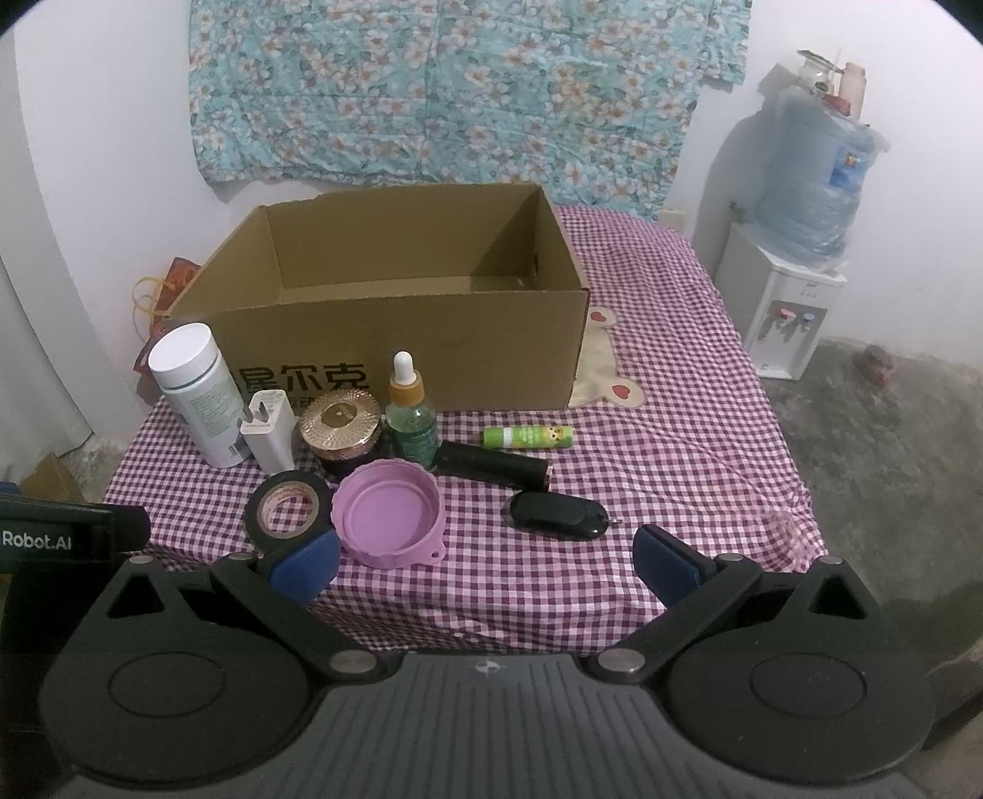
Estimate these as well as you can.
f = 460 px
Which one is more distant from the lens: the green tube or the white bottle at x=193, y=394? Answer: the green tube
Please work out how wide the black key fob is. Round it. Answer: 3 cm
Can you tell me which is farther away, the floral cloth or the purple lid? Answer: the floral cloth
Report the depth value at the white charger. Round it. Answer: 29 cm
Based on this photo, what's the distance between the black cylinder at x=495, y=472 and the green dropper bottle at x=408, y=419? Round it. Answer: 7 cm
